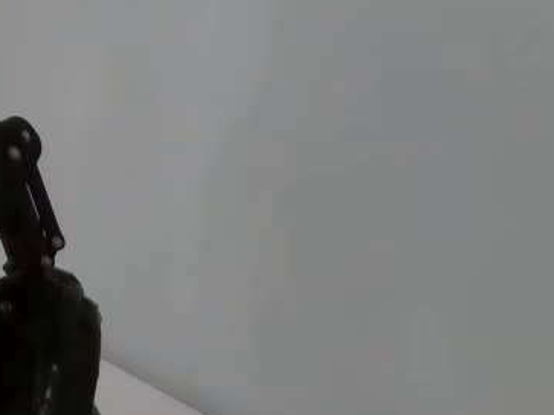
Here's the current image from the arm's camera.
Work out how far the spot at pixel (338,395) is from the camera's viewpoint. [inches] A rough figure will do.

I'd estimate 21 in.

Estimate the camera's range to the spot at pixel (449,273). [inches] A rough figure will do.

18 in.

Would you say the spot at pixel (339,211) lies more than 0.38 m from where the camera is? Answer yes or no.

Yes.

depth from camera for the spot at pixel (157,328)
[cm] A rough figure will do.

It's about 62 cm away.

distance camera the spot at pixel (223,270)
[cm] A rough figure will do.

Around 58 cm.

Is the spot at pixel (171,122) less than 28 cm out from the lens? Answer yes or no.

No.

